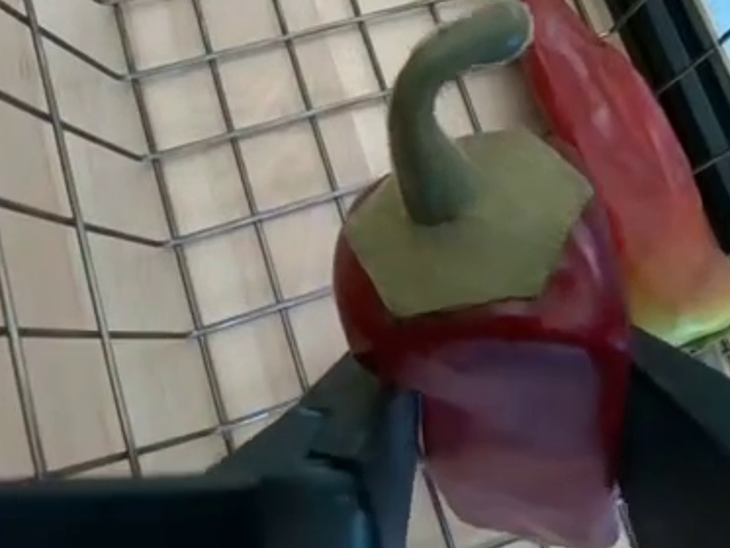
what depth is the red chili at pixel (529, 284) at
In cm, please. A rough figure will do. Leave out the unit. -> 7
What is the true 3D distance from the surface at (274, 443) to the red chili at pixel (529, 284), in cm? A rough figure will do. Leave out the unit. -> 3
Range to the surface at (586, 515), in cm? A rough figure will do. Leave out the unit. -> 10
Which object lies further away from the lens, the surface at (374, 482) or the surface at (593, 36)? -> surface at (593, 36)
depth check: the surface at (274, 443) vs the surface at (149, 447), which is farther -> surface at (149, 447)
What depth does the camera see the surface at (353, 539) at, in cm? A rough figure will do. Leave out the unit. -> 6
